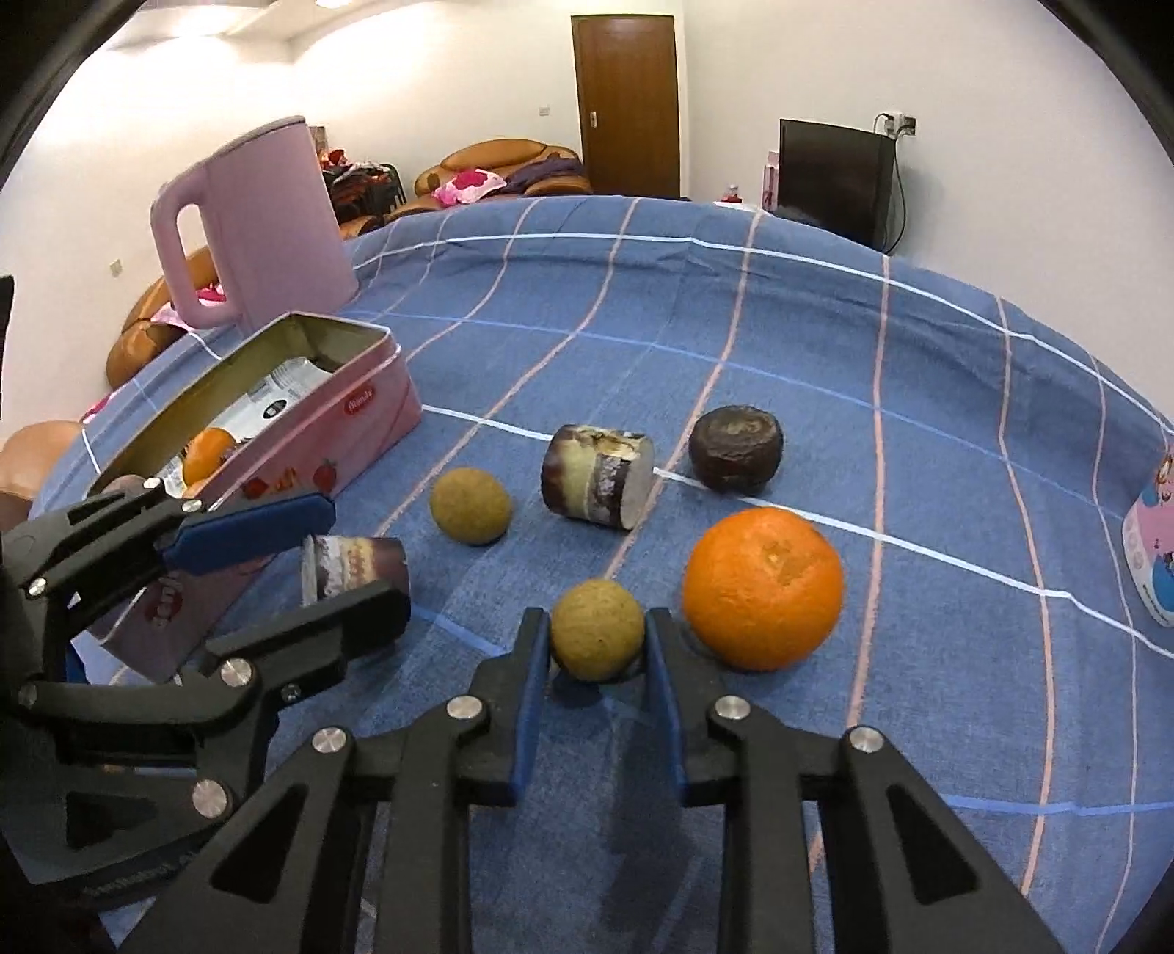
Tell me if the small green-brown round fruit at (596, 621) is up or down from the pink tin box at (340, 372) in this photo.
Down.
Quick one: the small green-brown round fruit at (596, 621) wider than 10 millimeters? Return a boolean.
True
The small green-brown round fruit at (596, 621) stays where it is. Does the pink tin box at (340, 372) need to be moved left or right to reach it?
Right.
